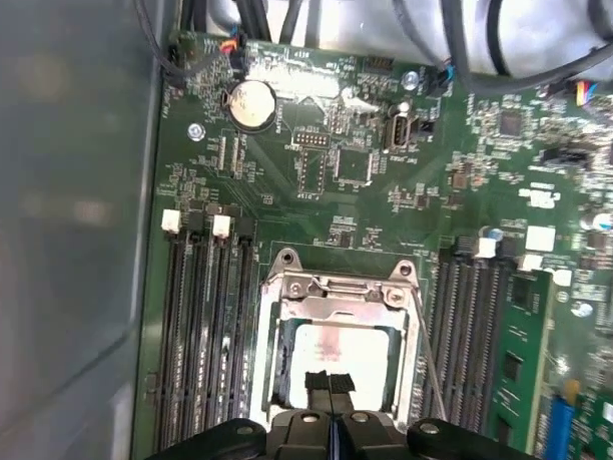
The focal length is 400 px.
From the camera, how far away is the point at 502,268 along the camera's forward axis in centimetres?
18.5

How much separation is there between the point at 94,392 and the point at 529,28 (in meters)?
0.261

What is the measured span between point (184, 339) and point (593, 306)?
0.204m

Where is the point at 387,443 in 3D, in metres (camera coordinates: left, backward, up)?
(-0.020, -0.098, -0.054)

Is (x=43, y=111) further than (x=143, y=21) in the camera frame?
No

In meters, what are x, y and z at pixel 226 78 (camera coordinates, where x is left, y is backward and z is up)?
(0.036, -0.181, 0.069)

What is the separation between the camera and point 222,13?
19.5cm

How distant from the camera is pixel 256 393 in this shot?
0.184 m

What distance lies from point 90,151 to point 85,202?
1.6 cm

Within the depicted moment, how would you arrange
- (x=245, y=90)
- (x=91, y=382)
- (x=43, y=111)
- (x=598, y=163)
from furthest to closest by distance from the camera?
(x=598, y=163) → (x=245, y=90) → (x=91, y=382) → (x=43, y=111)

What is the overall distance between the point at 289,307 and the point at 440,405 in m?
0.090

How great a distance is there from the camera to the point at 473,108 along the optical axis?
0.191 meters

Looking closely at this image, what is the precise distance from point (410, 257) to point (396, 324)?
0.107 feet

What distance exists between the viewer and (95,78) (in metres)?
0.122

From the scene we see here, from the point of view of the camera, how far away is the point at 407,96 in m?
0.188

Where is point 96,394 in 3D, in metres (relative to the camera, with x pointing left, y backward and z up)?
(0.079, -0.146, -0.062)

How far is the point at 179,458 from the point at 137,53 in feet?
0.458

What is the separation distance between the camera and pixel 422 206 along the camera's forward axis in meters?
0.189

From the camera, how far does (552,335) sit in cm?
19.8

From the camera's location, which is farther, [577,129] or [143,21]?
[577,129]

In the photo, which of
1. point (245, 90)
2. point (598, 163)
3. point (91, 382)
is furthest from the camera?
point (598, 163)

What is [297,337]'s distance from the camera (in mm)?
179
